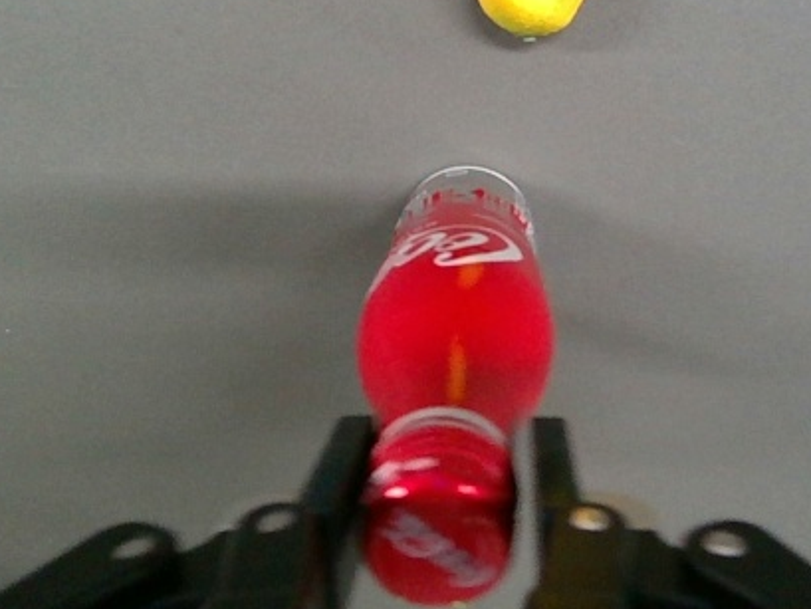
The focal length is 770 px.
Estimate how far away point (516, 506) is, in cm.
13.1
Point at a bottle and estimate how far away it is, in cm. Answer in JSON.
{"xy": [453, 336], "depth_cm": 16.9}
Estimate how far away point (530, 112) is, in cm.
29.4
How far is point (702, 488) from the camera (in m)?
0.331
